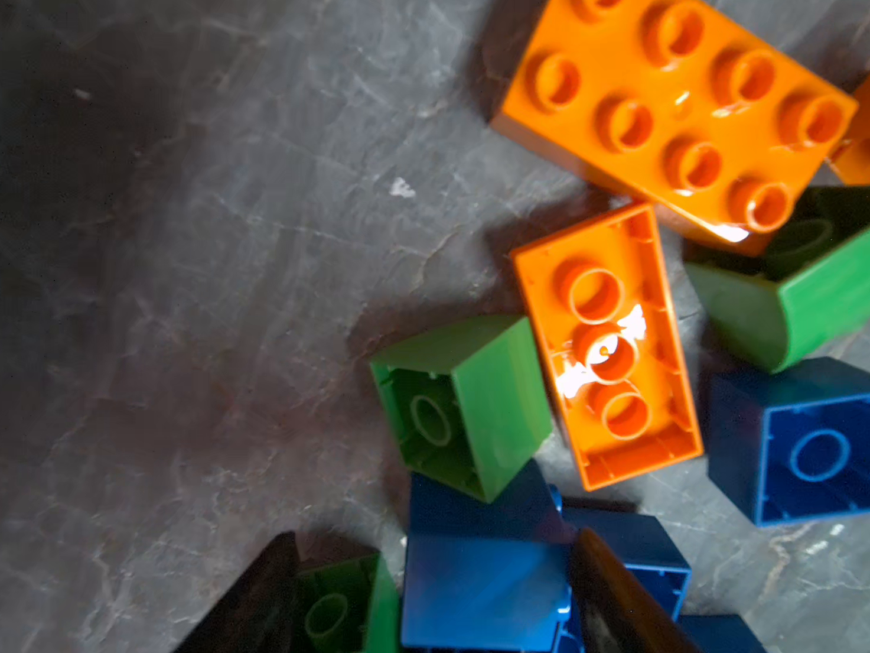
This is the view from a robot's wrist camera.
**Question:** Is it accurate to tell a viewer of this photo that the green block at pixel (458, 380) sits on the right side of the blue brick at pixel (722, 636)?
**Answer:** No

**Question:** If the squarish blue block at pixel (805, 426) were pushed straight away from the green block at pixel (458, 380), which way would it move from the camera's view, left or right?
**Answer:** Right

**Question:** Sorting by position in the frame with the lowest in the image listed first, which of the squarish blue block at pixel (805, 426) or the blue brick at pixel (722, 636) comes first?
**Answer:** The blue brick

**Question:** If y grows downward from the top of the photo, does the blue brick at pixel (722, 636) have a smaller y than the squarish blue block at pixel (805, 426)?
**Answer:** No

